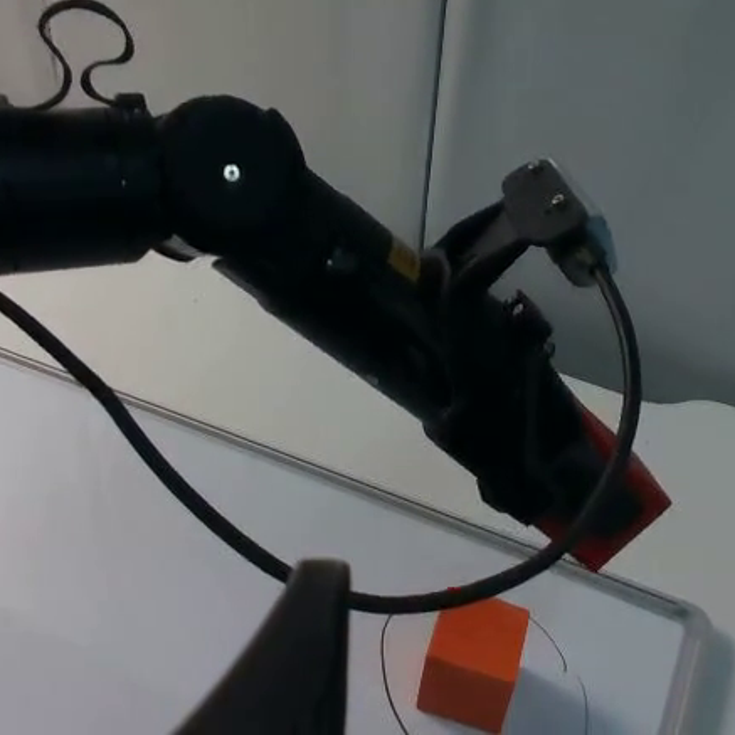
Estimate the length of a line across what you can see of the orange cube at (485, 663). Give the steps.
True size ≈ 4.6 cm
Edges: (430, 648), (517, 672)
Size in pixels = √((517 − 430)² + (672 − 648)²) = 90 px
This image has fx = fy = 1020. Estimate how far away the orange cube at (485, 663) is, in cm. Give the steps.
Depth = focal length × true size / size in pixels = 1020 × 4.6 / 90 = 52.1 cm
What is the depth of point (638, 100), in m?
0.733
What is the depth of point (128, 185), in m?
0.341
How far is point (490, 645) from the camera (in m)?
0.536
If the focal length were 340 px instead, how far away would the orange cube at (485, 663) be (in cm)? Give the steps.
Depth = focal length × true size / size in pixels = 340 × 4.6 / 90 = 17.4 cm
